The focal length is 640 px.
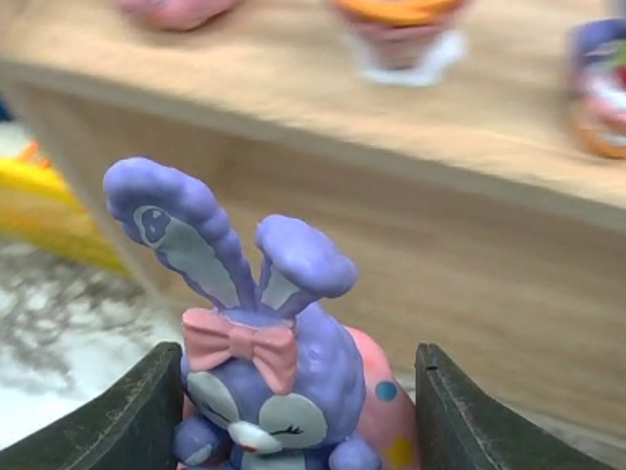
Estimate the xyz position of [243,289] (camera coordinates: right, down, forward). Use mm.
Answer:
(-11, 9, 106)

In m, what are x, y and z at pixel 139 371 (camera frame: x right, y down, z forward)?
(-0.034, 0.027, 0.125)

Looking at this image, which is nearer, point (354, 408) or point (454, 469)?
point (454, 469)

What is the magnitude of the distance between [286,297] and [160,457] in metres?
0.040

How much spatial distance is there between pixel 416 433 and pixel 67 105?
9.13 inches

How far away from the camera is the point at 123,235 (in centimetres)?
37.0

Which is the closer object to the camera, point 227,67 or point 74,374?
point 227,67

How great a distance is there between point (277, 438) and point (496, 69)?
0.157 meters

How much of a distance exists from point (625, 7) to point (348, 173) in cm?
29.5

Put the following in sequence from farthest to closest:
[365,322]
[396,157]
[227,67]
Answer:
[365,322] > [227,67] > [396,157]

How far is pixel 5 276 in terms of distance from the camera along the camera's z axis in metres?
0.704

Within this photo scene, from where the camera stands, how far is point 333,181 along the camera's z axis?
465 mm

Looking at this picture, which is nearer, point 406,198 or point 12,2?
point 12,2

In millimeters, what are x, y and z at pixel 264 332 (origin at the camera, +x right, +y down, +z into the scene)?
(-8, 16, 105)

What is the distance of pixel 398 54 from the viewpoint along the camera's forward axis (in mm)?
206

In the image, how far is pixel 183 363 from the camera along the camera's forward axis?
13.1 centimetres

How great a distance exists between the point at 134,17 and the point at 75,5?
38 millimetres

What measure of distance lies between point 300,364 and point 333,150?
0.405 feet

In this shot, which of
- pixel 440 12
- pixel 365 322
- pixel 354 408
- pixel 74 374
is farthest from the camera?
pixel 74 374

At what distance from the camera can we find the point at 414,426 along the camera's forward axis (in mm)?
139

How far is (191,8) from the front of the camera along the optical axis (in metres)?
0.230

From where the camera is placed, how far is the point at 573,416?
0.364 metres

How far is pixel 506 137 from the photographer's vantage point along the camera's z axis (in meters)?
0.207
